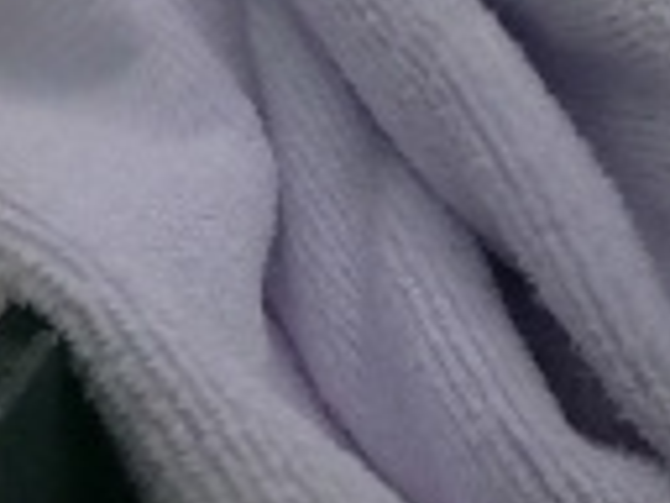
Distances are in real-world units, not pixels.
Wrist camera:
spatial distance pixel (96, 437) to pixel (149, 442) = 0.005 m
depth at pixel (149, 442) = 0.086 m
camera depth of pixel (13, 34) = 0.105 m
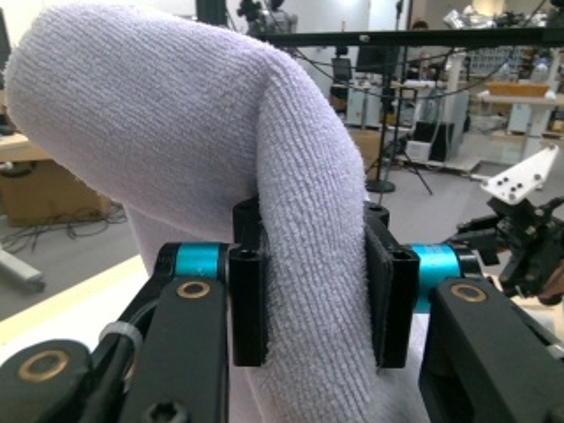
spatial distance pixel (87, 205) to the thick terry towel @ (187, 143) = 2.373 m
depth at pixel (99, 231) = 2.115 m
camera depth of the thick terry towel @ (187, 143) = 0.108 m
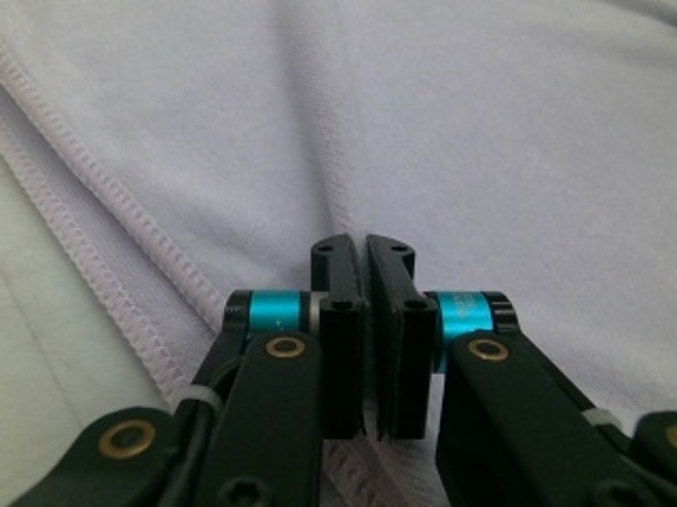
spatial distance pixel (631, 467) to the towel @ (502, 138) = 0.143 m
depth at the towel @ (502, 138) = 0.176 m
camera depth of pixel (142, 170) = 0.111 m
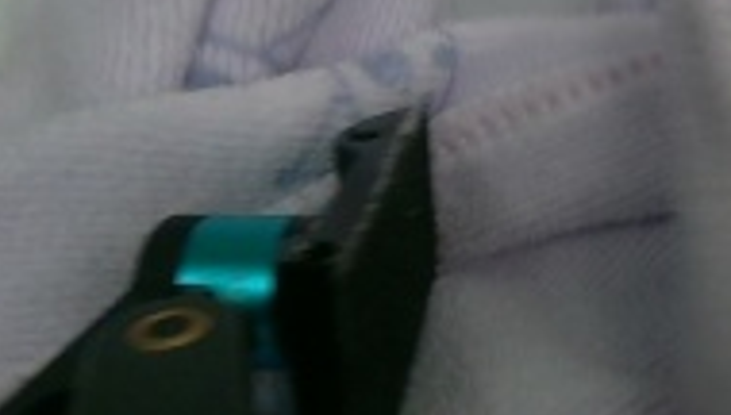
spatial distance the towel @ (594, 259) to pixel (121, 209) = 0.057 m
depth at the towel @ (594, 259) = 0.106 m
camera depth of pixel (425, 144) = 0.097 m
